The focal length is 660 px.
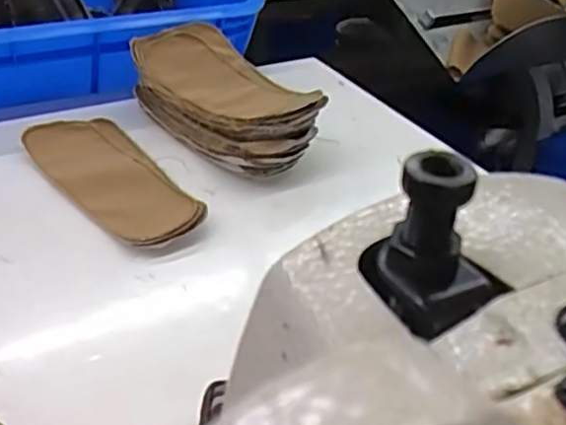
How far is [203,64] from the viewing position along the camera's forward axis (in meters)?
0.614

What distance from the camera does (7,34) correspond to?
0.570m

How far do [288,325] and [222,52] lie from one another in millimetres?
560

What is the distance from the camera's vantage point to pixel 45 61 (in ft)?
1.972

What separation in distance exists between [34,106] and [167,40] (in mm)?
145

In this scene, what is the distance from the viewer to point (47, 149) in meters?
0.549

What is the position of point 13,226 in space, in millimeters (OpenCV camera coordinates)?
(-192, 10, 461)

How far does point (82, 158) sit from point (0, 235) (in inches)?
4.61

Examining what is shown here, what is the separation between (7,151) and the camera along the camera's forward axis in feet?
1.796

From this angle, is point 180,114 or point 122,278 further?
point 180,114

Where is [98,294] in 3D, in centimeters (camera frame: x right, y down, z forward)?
(-12.1, 5.3, 42.6)

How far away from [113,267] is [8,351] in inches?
3.29

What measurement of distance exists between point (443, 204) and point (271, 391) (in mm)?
39

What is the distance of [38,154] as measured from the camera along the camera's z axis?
1.789 ft

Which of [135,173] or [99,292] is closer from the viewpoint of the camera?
[99,292]

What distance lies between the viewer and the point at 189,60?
1.993ft

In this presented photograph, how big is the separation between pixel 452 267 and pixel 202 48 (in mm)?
556

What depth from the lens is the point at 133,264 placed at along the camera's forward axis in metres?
0.438

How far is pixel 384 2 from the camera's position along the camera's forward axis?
1.052 metres

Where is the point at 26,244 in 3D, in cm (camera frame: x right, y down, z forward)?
(-17.6, 2.2, 44.3)

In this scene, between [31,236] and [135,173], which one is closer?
[31,236]
